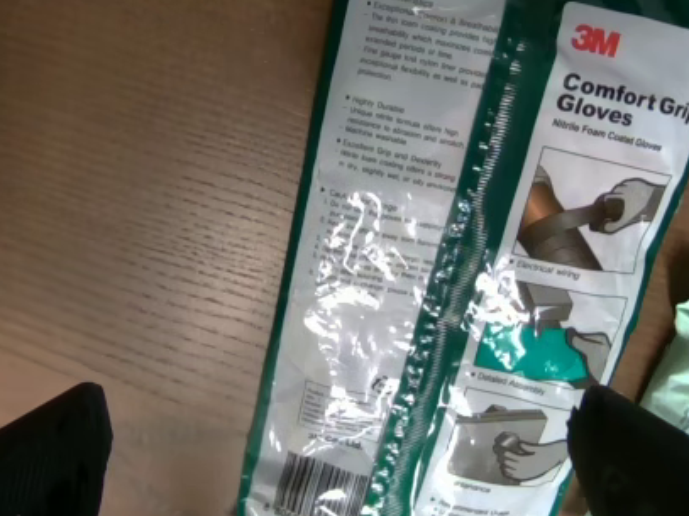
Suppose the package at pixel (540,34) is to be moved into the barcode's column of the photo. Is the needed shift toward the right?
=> no
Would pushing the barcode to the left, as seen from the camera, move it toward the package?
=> no
